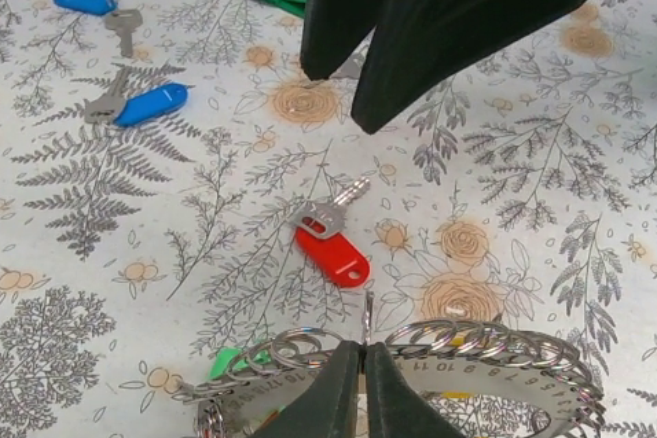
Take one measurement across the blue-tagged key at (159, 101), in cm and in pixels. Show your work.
Physical span ≈ 4.5 cm
Endpoints: (117, 117), (188, 91)
Span in pixels = √((188 − 117)² + (117 − 91)²) = 76 px
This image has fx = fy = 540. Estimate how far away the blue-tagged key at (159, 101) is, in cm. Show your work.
Depth = focal length × physical span / span in pixels = 540 × 4.5 / 76 = 32.0 cm
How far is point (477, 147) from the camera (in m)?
0.328
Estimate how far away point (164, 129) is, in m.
0.319
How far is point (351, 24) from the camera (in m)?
0.175
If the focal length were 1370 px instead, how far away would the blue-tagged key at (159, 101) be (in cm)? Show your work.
Depth = focal length × physical span / span in pixels = 1370 × 4.5 / 76 = 81.1 cm
